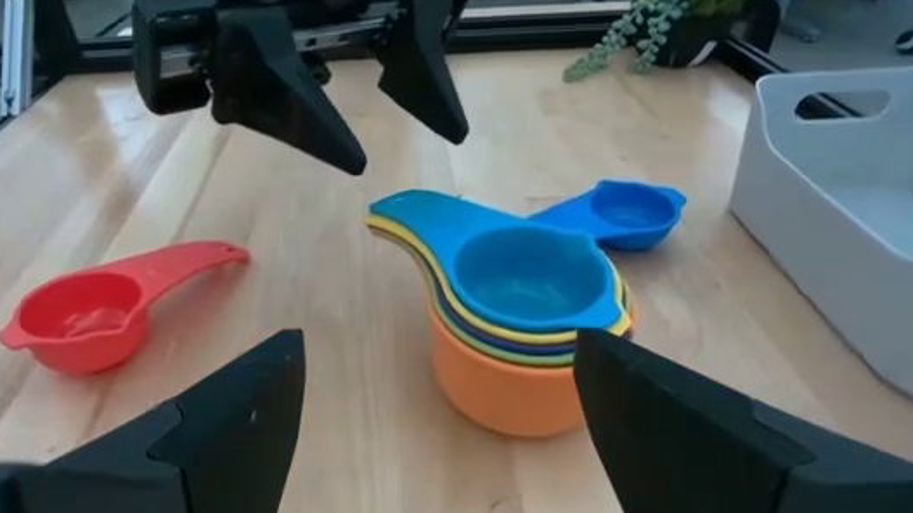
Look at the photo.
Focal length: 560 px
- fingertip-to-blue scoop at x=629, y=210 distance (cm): 28.5
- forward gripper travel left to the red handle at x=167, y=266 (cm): 19.1
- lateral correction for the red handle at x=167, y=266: left
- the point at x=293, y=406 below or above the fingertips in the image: below
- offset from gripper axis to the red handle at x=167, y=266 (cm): left 13.0, down 5.9
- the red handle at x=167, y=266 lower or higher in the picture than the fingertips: higher
